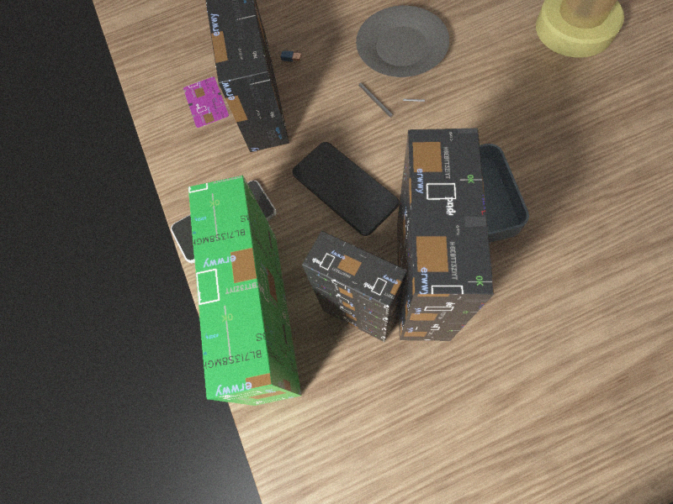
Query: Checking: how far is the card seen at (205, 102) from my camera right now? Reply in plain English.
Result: The card seen at (205, 102) appears at a camera distance of 72.4 centimeters.
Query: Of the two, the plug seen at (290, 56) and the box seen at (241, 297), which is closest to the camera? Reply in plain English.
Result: Of the plug seen at (290, 56) and the box seen at (241, 297), the lower depth value goes to the box.
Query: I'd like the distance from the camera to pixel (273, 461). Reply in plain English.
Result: The depth of pixel (273, 461) is 53.2 centimeters.
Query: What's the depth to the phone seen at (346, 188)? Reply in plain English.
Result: The phone seen at (346, 188) appears at a camera distance of 64.2 centimeters.
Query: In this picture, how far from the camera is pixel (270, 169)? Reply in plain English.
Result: The camera depth at pixel (270, 169) is 67.2 centimeters.
